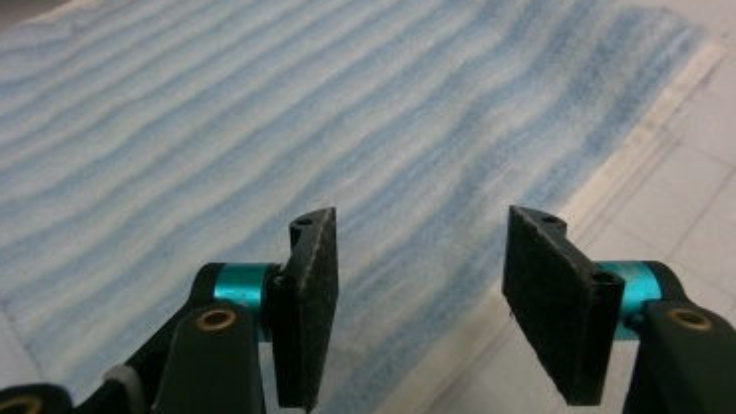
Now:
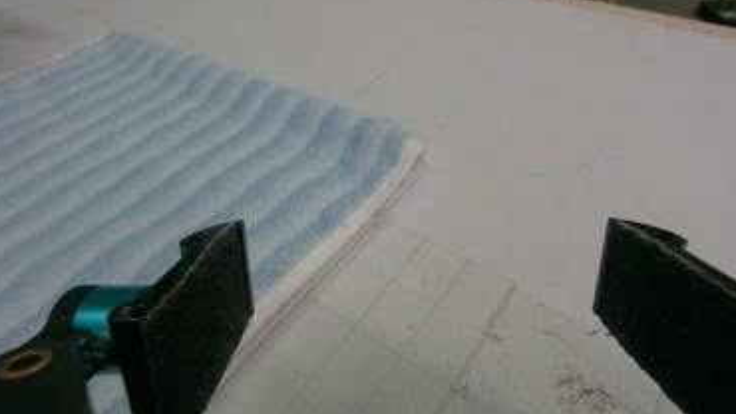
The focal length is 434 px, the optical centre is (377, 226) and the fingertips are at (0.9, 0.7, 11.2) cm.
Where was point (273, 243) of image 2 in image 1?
[544, 160]
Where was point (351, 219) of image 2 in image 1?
[629, 140]
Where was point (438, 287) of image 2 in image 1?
out of view
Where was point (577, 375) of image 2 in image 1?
out of view
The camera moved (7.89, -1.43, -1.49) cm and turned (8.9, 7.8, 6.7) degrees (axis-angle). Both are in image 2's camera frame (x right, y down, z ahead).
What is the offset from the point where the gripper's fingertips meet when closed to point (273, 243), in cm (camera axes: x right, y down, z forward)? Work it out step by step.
In image 1: (544, 160)
Lens distortion: small
With the camera's turn undone = (544, 160) rotated by (-8.9, -7.8, -6.7) degrees = (473, 215)
Disparity in x = 473 - 273 = 200 px
Pixels from centre = 473 - 377 = 96 px
Depth = (focal length × move right - pixels from centre × move ahead) / disparity = (434 × 7.89 - 96 × (-1.49)) / 200 = (3424.26 - (-143.04)) / 200 = 3567.3 / 200 = 17.8 cm
Right of the camera = (x - centre x) × depth / focal length = (273 - 377) × 17.8 / 434 = -4.3 cm
Down from the camera = (y - centre y) × depth / focal length = (243 - 226) × 17.8 / 434 = 0.7 cm
Offset = (right, down, depth) - fingertips = (-4.3, 0.7, 17.8) - (0.9, 0.7, 11.2) = (-5.2, 0.0, 6.6) cm
Between the fingers? no
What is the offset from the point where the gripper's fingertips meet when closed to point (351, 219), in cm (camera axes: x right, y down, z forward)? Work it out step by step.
In image 1: (629, 140)
Lens distortion: small
With the camera's turn undone = (629, 140) rotated by (-8.9, -7.8, -6.7) degrees = (544, 189)
Disparity in x = 544 - 351 = 193 px
Pixels from centre = 544 - 377 = 167 px
Depth = (focal length × move right - pixels from centre × move ahead) / disparity = (434 × 7.89 - 167 × (-1.49)) / 193 = (3424.26 - (-248.83)) / 193 = 3673.09 / 193 = 19.0 cm
Right of the camera = (x - centre x) × depth / focal length = (351 - 377) × 19.0 / 434 = -1.1 cm
Down from the camera = (y - centre y) × depth / focal length = (219 - 226) × 19.0 / 434 = -0.3 cm
Offset = (right, down, depth) - fingertips = (-1.1, -0.3, 19.0) - (0.9, 0.7, 11.2) = (-2.0, -1.0, 7.8) cm
Between the fingers? no
